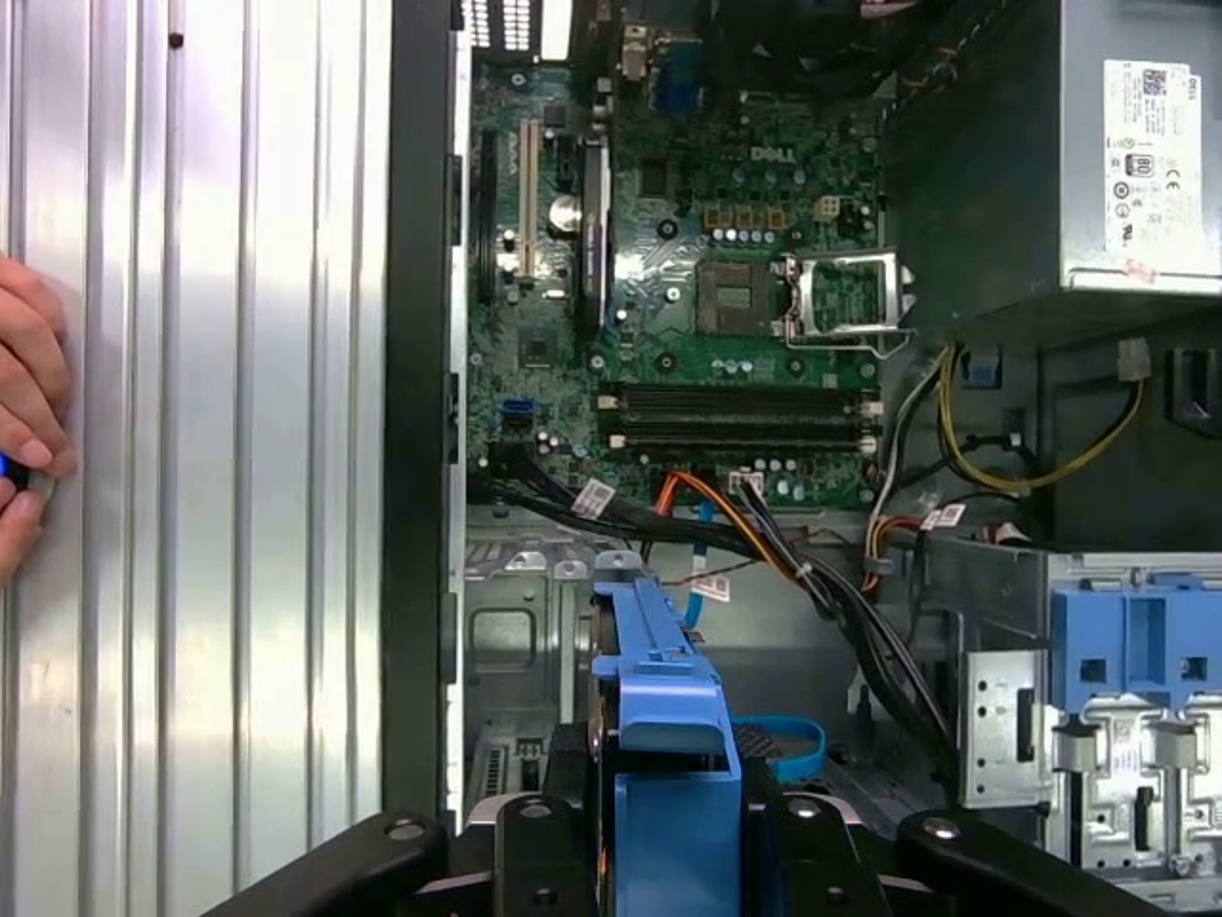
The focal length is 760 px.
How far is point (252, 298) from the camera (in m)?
0.42
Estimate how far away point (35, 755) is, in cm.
40.6
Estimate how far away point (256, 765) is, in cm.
41.7
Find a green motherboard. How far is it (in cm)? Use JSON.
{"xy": [736, 186], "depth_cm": 42.9}
